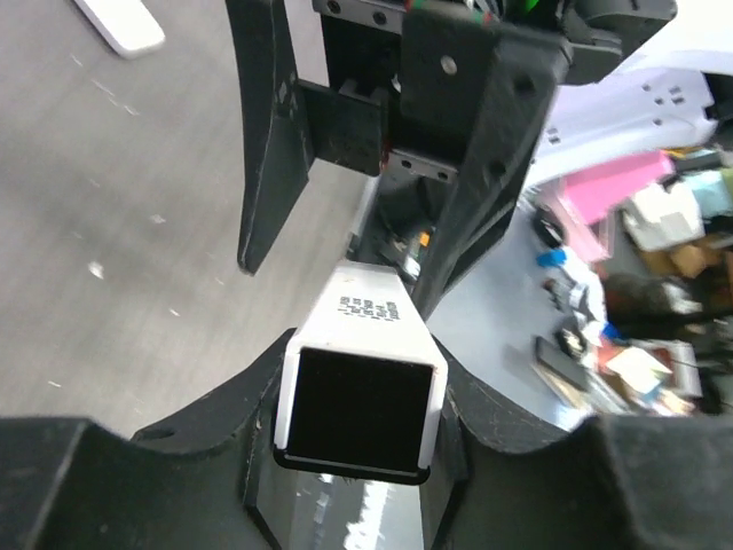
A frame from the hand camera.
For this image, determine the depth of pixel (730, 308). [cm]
285.1 centimeters
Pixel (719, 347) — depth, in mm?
2972 millimeters
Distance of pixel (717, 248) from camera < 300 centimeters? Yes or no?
no
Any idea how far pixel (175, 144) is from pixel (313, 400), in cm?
39.6 centimeters
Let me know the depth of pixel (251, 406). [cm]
8.5 centimeters
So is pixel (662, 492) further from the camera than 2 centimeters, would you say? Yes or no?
yes
